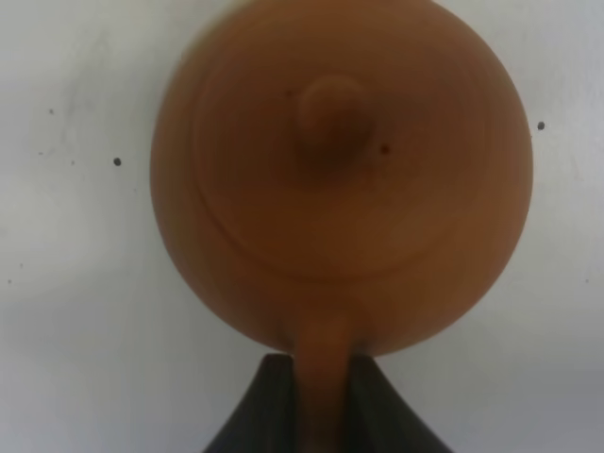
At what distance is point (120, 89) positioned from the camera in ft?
0.572

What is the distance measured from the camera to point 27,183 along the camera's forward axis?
187mm

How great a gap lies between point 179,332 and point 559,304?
0.393 feet

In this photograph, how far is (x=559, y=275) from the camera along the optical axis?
170mm

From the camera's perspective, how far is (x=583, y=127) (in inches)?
6.25

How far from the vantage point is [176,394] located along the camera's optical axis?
20.0 centimetres

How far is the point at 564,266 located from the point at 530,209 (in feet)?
0.066

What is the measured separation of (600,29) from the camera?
5.99 inches

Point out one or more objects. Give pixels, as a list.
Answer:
- teapot [341,170]

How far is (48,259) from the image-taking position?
193 millimetres

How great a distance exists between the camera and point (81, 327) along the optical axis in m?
0.199

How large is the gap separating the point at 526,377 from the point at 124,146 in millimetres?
144

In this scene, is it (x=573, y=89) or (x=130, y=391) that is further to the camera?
(x=130, y=391)

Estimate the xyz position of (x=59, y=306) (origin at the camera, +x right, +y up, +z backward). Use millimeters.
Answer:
(-82, -28, -198)

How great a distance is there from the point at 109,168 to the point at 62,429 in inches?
3.97

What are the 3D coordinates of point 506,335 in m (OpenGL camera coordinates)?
(0.063, -0.034, -0.177)
